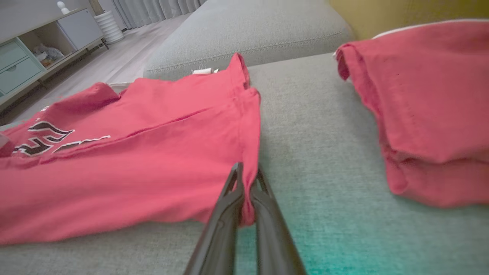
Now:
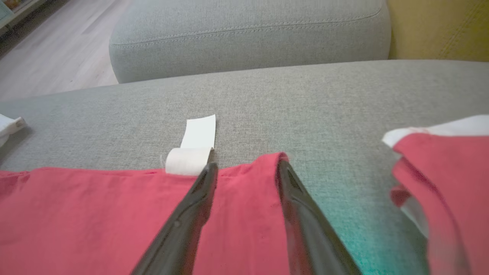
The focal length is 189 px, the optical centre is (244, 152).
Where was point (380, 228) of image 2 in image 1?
[339, 101]
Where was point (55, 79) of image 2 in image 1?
hidden
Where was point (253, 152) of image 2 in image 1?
[262, 88]
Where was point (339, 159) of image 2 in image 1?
[314, 82]
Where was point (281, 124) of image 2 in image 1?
[278, 76]
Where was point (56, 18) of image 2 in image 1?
[81, 72]
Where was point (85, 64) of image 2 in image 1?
hidden
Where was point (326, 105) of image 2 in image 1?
[305, 66]
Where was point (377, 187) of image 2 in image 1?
[337, 88]
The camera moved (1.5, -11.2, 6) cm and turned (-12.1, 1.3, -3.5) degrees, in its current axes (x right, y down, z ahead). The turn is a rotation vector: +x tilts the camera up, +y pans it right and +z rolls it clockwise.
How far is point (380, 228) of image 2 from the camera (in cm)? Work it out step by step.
Same point in image 1: (339, 101)
Lens distortion: small
Without the rotation = (339, 101) rotated by (12.1, -1.3, 3.5) degrees = (345, 62)
Disparity in y = 62 − 228 = -166 px
Pixels from centre = 62 − 152 = -90 px
Depth = (focal length × move down − pixels from centre × move ahead) / disparity = (189 × (-11.2) − (-90) × 6) / (-166) = (-2116.8 − (-540)) / (-166) = -1576.8 / (-166) = 9.5 cm
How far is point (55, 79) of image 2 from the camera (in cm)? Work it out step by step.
Same point in image 1: hidden, so can't triangulate
Depth by eye ≈ 101.3 cm
